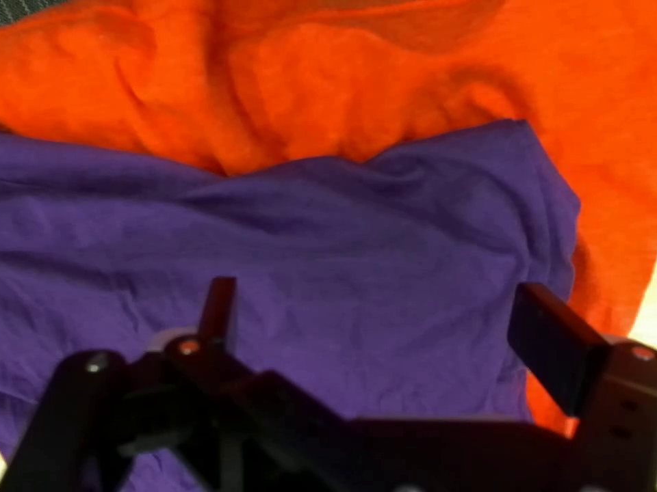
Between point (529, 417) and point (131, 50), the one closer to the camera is point (131, 50).
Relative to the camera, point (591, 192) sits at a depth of 9.3 in.
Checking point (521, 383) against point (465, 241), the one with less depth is point (465, 241).
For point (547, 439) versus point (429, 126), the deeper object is point (429, 126).
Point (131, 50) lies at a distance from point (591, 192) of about 8.4 in.
